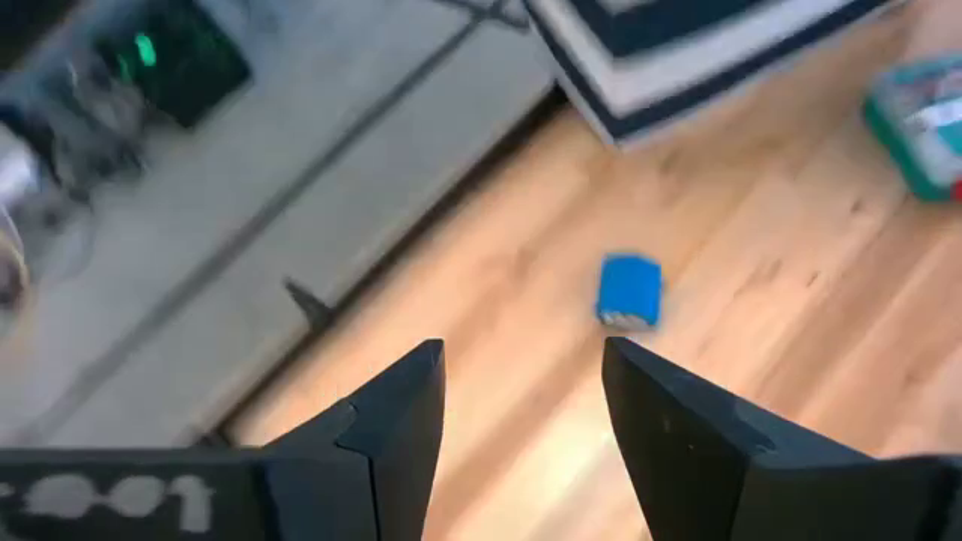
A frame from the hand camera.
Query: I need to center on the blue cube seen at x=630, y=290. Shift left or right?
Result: right
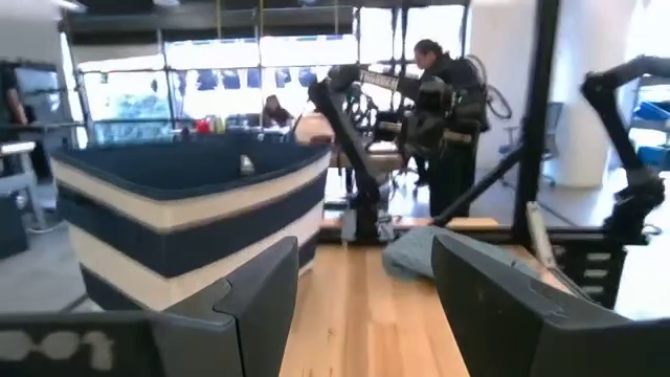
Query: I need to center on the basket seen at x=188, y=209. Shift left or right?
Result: left
